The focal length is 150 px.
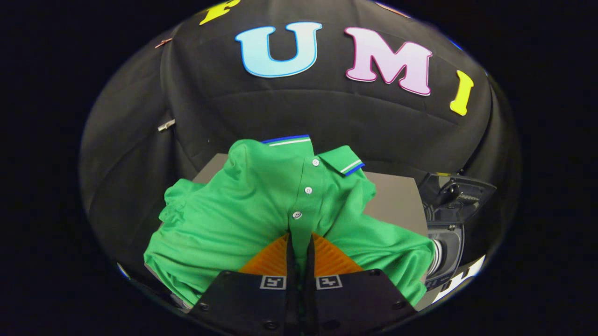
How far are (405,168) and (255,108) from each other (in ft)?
2.803

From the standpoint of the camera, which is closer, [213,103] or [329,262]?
[329,262]

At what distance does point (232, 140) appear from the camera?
73.4cm

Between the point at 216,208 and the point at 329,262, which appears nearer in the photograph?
the point at 329,262

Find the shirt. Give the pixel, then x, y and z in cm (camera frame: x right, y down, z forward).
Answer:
(243, 210), at (-6.7, 4.6, 16.0)

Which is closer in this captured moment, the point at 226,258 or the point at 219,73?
the point at 226,258

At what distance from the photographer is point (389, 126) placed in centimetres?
56.7

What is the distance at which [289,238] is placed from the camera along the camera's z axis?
0.130m

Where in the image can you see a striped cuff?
[437, 262]

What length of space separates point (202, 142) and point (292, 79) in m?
0.646

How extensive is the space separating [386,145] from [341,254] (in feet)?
2.303

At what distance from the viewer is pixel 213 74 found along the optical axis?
43.3cm

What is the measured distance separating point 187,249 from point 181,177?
0.913 meters

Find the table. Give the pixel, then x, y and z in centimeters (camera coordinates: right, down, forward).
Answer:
[397, 200], at (14.1, 4.5, 19.3)

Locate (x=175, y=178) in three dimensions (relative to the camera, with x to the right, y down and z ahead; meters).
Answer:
(-0.801, 0.032, 0.720)

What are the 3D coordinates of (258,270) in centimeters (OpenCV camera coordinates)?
(-2.9, 7.3, 7.8)

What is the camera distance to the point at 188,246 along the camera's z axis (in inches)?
4.66

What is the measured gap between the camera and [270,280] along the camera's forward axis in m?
0.062

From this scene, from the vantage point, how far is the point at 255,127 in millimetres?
657

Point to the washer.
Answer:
(451, 219)

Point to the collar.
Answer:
(343,161)

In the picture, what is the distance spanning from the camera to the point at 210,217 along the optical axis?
15.2 centimetres
